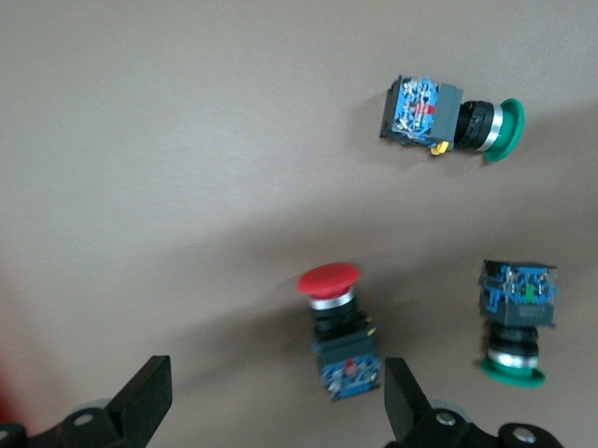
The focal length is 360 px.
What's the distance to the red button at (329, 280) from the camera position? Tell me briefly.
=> Looking through the camera, the red button at (329, 280) is about 21.8 cm away.
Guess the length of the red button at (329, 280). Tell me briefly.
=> The maximum extent of the red button at (329, 280) is roughly 3.8 cm.
